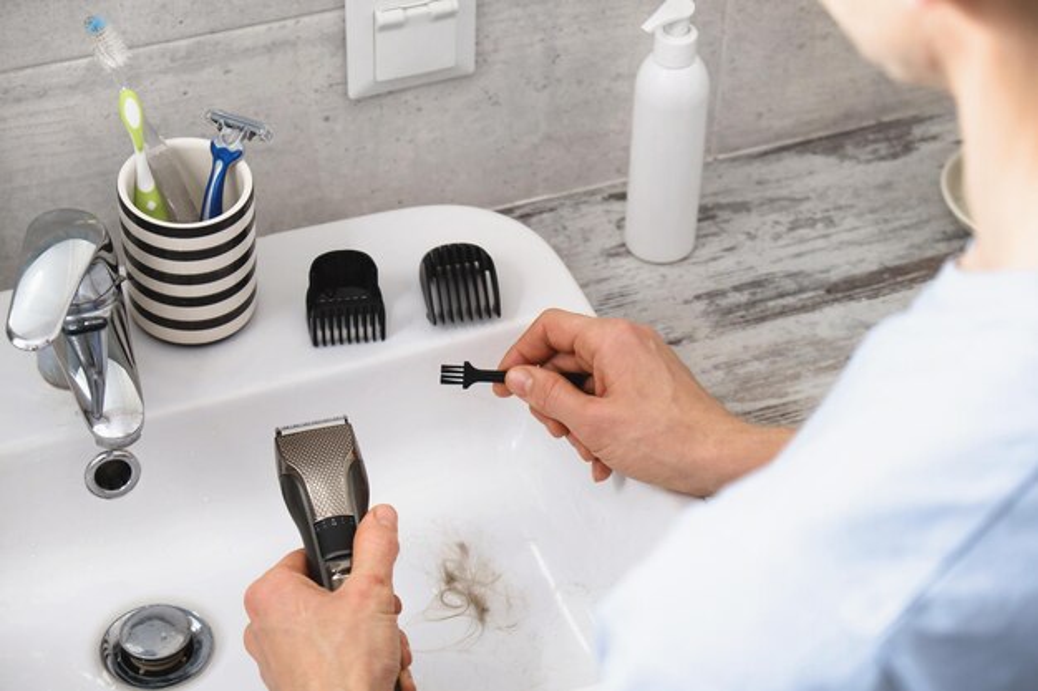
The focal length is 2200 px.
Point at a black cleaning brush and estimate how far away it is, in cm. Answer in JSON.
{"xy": [488, 376], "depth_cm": 123.4}
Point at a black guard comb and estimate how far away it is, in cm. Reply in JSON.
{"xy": [345, 300], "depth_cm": 127.9}
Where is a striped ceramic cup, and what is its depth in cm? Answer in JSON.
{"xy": [191, 257], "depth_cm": 120.8}
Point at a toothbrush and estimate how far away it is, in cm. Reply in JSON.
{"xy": [153, 154], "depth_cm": 122.9}
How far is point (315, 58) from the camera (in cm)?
130.1
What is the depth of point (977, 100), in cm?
85.1
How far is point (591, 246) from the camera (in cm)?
141.6
